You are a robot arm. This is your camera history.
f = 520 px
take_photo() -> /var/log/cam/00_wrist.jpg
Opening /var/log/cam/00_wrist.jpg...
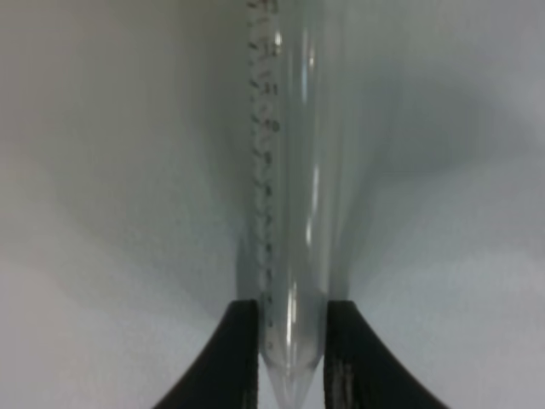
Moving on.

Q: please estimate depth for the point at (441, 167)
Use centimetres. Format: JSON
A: {"answer_cm": 10.8}
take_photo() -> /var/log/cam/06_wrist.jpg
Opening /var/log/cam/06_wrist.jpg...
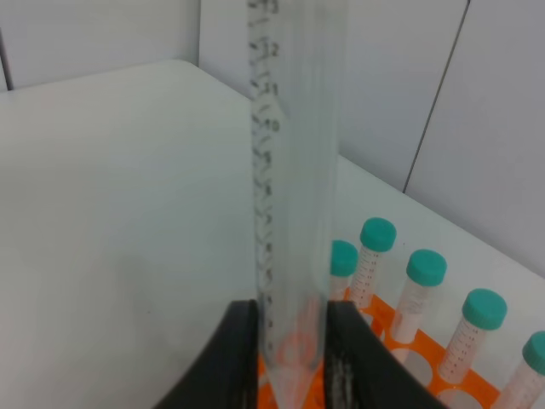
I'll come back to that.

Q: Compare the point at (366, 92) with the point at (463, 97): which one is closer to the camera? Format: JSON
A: {"answer": "point at (463, 97)"}
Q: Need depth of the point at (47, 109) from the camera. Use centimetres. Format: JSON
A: {"answer_cm": 61.8}
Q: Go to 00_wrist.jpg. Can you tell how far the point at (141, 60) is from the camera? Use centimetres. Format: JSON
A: {"answer_cm": 10.3}
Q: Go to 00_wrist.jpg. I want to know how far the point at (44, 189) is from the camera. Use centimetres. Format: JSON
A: {"answer_cm": 11.6}
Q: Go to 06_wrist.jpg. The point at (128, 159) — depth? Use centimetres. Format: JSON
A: {"answer_cm": 56.1}
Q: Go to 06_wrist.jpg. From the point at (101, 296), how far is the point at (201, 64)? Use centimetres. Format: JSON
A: {"answer_cm": 48.6}
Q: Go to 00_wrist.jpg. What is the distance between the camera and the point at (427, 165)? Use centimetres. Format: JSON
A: {"answer_cm": 10.8}
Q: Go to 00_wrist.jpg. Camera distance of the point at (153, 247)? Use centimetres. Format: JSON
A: {"answer_cm": 12.1}
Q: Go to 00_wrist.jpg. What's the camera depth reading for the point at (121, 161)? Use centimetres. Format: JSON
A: {"answer_cm": 11.2}
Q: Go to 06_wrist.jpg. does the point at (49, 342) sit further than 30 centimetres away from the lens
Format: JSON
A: {"answer": true}
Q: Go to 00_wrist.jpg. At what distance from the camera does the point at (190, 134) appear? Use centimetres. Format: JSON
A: {"answer_cm": 10.9}
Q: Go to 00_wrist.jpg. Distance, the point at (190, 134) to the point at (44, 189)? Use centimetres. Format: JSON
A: {"answer_cm": 3.6}
